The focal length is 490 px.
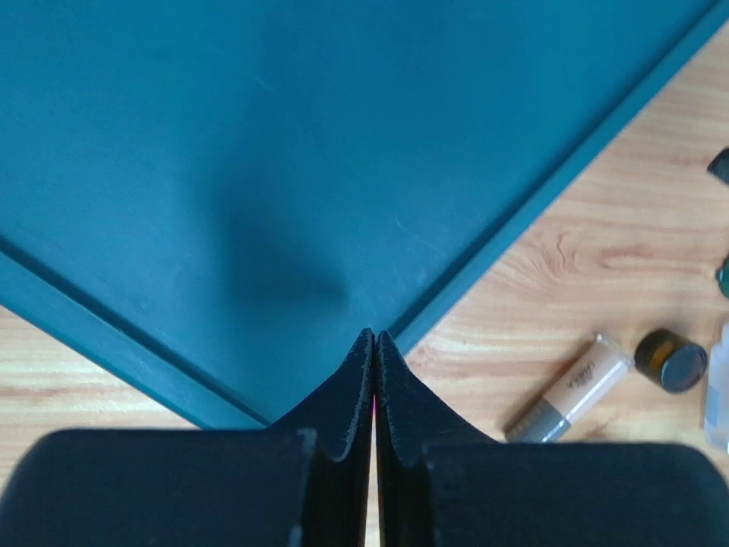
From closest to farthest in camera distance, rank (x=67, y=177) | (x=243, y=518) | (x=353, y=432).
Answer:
(x=243, y=518), (x=353, y=432), (x=67, y=177)

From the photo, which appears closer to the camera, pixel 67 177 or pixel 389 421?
pixel 389 421

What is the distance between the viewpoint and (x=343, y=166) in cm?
15.5

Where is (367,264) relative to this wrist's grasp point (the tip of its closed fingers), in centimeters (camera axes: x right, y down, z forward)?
(-0.2, -2.3, 1.7)

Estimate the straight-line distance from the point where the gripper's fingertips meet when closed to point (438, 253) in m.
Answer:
0.042

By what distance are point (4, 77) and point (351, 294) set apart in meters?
0.113

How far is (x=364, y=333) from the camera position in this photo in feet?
0.481

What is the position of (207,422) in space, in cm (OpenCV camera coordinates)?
(-5.2, 4.9, 16.4)

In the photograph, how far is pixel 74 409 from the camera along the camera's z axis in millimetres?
321

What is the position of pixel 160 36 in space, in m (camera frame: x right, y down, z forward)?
(-0.055, -0.064, 0.134)

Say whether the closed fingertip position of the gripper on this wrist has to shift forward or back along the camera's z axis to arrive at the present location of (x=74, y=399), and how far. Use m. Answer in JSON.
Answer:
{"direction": "forward", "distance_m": 0.170}

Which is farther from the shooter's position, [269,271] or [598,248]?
[598,248]

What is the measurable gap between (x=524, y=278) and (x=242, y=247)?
0.265m

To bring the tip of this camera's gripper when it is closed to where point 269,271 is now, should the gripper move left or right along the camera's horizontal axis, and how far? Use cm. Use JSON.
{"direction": "left", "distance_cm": 3.4}

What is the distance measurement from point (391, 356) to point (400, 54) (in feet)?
0.298

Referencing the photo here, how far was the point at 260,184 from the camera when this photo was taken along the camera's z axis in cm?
15.1

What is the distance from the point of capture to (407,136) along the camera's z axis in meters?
0.157

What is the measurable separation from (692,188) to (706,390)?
7.82 inches

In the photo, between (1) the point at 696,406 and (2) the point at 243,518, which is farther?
(1) the point at 696,406

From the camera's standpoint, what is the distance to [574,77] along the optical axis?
163mm

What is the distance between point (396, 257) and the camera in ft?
0.550

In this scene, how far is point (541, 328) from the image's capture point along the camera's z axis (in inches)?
15.12

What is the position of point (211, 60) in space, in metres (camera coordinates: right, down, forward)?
(-0.043, -0.060, 0.138)

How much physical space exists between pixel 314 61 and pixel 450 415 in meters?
0.108

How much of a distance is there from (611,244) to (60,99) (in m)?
0.366

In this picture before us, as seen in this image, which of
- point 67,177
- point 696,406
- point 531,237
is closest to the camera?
point 67,177

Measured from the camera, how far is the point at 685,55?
167 mm
